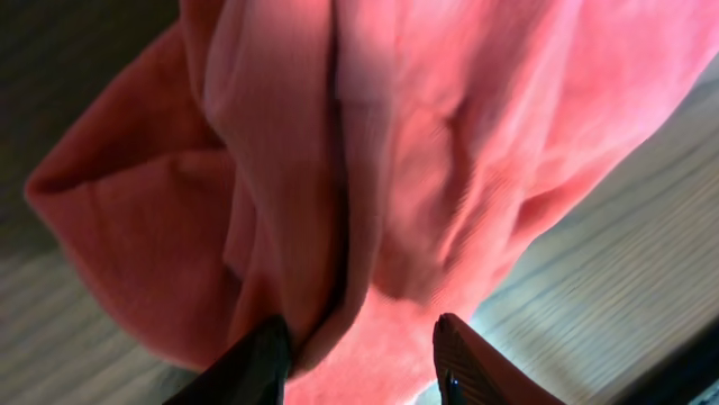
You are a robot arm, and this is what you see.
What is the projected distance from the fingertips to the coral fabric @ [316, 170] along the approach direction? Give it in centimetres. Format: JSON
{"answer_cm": 0.9}
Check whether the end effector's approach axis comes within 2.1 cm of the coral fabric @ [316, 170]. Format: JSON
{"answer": false}
